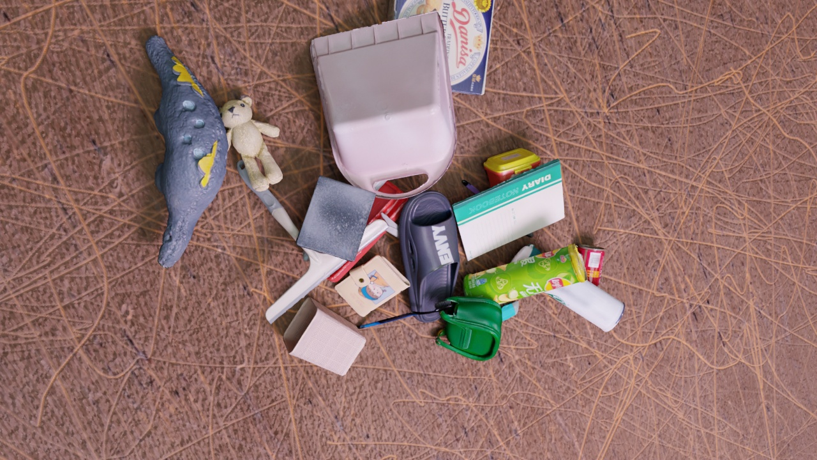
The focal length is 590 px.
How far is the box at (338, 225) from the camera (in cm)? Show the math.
Edge pixels: (363, 190), (331, 281)
Physical size across the line of sight ≈ 16.4 cm
Size in pixels = √((363 − 331)² + (281 − 190)²) = 96 px
Distance = focal length × physical size / size in pixels = 590 × 16.4 / 96 = 100.8 cm
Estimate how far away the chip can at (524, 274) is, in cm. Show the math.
Edge pixels: (465, 295), (583, 261)
Physical size across the line of sight ≈ 22.5 cm
Size in pixels = √((583 − 465)² + (295 − 261)²) = 123 px
Distance = focal length × physical size / size in pixels = 590 × 22.5 / 123 = 107.9 cm
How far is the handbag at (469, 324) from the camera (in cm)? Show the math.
Edge pixels: (436, 338), (500, 338)
Physical size across the line of sight ≈ 11.9 cm
Size in pixels = 500 − 436 = 64 px
Distance = focal length × physical size / size in pixels = 590 × 11.9 / 64 = 109.7 cm
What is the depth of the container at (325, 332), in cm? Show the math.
Edge pixels: (292, 320), (355, 360)
Physical size across the line of sight ≈ 13.1 cm
Size in pixels = √((355 − 292)² + (360 − 320)²) = 75 px
Distance = focal length × physical size / size in pixels = 590 × 13.1 / 75 = 103.1 cm
